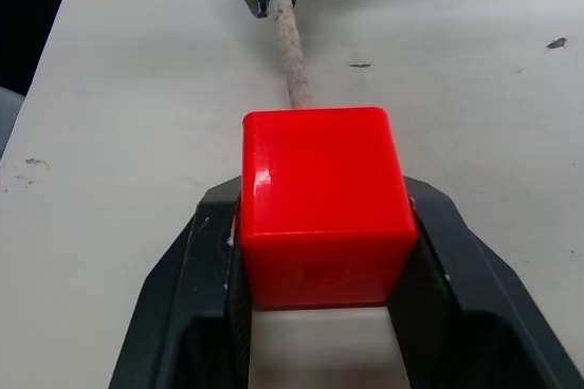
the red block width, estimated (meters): 0.027
